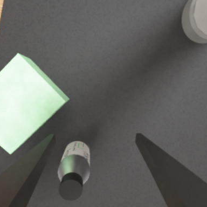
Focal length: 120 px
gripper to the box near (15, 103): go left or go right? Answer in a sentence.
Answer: For the box, it's left.
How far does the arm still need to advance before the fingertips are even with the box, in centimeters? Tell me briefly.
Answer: About 6.1 cm, forward only.
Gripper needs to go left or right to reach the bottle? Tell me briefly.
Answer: Left!
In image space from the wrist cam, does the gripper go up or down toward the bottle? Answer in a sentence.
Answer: Shift down.
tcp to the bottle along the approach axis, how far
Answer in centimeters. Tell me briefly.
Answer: 0.7 cm more.
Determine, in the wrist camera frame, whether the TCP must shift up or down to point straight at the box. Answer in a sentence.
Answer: Shift up, then it points at the box.
